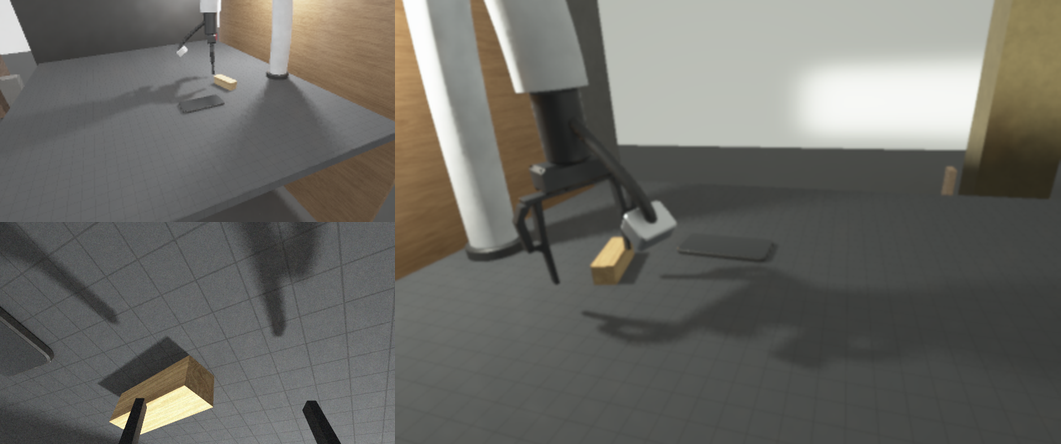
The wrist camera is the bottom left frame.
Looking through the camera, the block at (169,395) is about 0.148 metres away.
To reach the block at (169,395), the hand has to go left.
